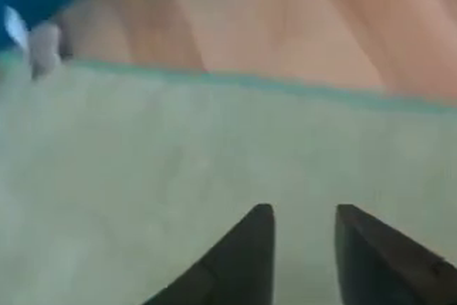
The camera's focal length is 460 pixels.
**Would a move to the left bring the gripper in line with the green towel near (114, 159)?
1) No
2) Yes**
2

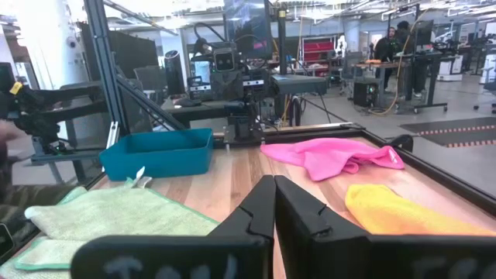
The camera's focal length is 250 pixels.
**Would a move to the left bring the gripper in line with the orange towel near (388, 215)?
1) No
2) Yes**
1

